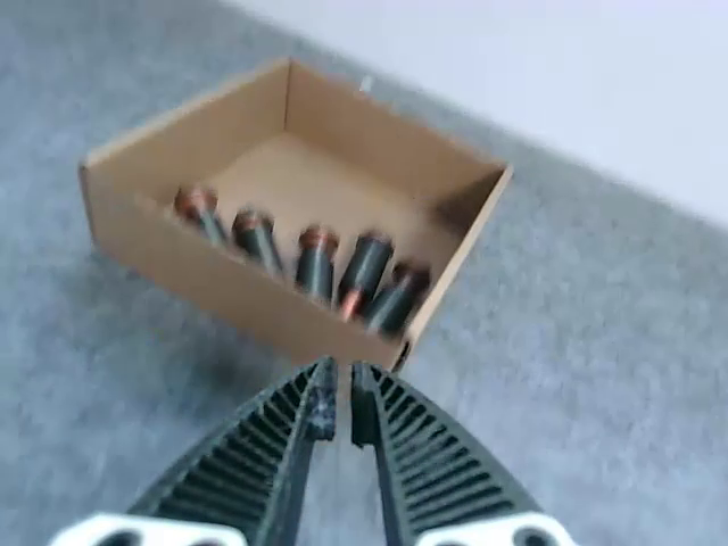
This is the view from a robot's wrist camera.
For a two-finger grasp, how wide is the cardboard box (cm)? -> That'd be about 15.0 cm.
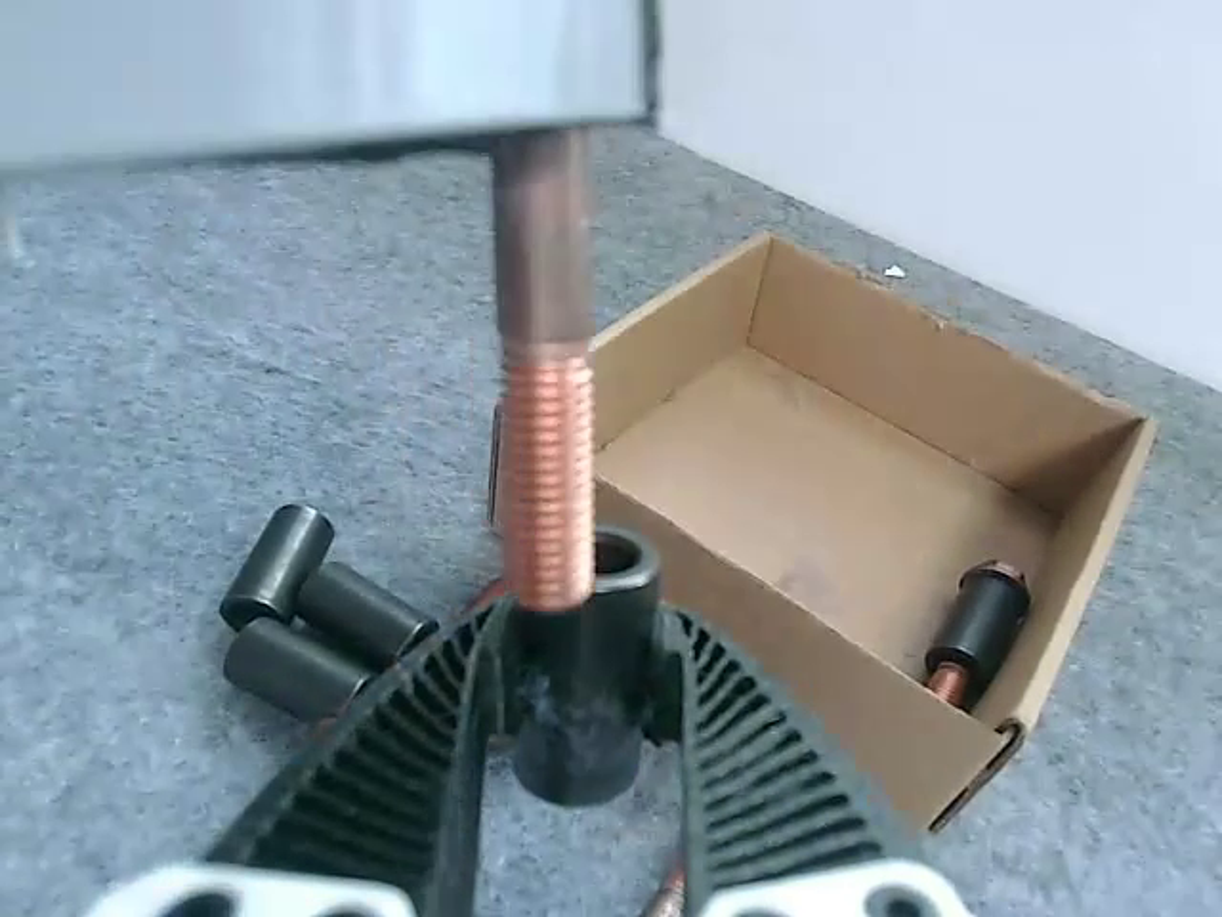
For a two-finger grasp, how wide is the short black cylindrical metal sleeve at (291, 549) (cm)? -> That'd be about 1.6 cm.
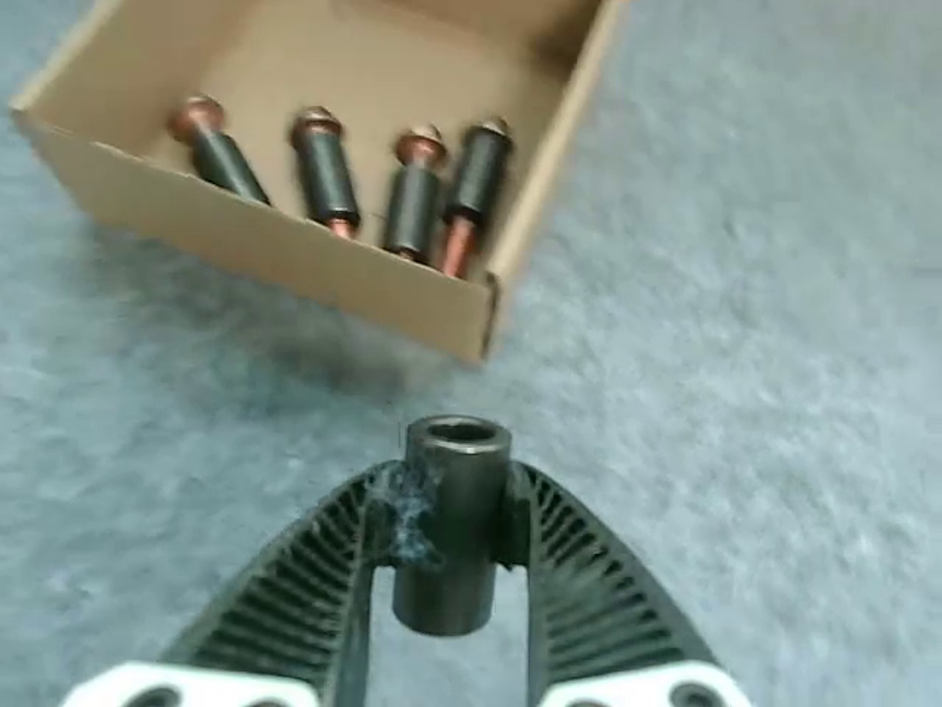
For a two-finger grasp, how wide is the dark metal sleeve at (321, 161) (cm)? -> That'd be about 1.7 cm.
